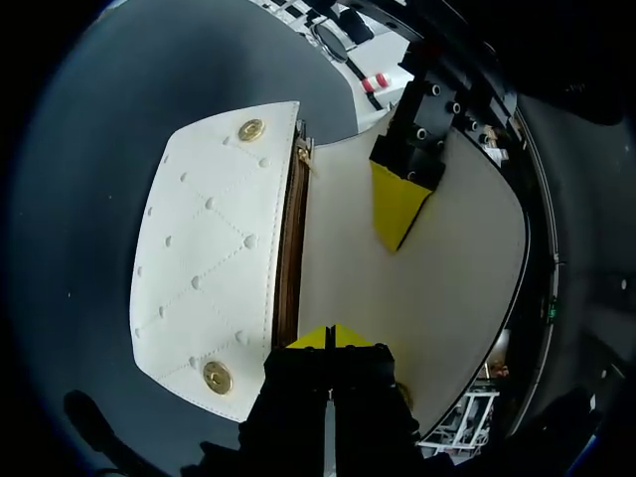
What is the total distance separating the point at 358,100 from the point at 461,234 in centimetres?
322.8

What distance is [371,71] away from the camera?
242.4 centimetres

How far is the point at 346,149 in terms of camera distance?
0.135 meters

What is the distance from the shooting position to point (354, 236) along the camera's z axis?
4.75 inches

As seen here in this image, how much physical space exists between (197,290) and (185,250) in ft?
0.082

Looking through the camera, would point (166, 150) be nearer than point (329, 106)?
Yes

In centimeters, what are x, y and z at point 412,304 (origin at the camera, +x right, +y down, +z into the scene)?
(3.7, 2.6, 8.7)

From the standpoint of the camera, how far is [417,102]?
0.063m

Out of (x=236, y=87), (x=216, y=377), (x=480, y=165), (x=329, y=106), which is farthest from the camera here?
(x=329, y=106)

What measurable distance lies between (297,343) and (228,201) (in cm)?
8.2

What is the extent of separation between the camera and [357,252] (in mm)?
119

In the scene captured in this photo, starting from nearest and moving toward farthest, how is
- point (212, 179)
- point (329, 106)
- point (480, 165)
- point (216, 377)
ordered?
1. point (480, 165)
2. point (216, 377)
3. point (212, 179)
4. point (329, 106)

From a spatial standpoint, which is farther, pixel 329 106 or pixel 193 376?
pixel 329 106

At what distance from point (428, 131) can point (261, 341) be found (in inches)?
4.75

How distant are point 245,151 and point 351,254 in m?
0.088

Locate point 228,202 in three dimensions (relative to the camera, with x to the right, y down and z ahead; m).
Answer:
(-0.056, -0.024, 0.104)

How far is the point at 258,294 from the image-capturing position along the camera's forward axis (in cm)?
9.6

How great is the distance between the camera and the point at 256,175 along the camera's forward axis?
10.5 centimetres

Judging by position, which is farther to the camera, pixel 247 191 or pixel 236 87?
pixel 236 87

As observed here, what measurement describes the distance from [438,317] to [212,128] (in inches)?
7.01

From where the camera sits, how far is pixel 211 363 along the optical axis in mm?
91

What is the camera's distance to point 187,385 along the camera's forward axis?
0.088m

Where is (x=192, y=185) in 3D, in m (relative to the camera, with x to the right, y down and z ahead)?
(-0.089, -0.040, 0.111)
